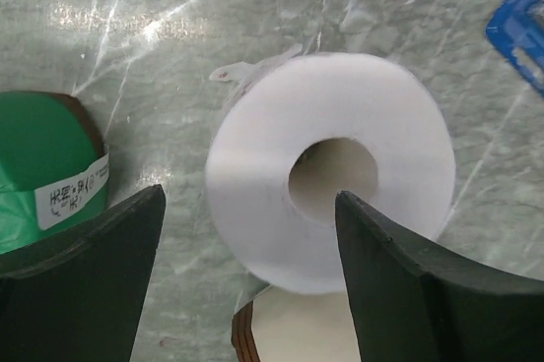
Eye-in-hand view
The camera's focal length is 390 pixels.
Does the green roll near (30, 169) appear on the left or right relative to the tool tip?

left

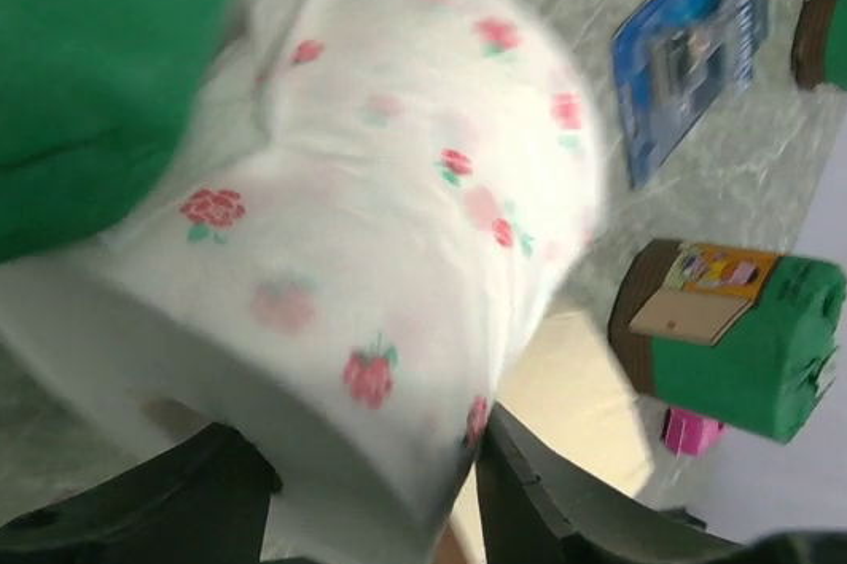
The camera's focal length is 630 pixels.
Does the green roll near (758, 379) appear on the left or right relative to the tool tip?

right

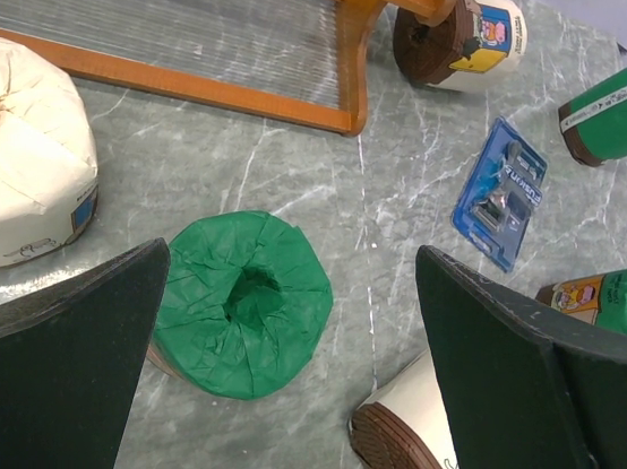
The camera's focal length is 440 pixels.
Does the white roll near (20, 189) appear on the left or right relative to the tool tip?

left

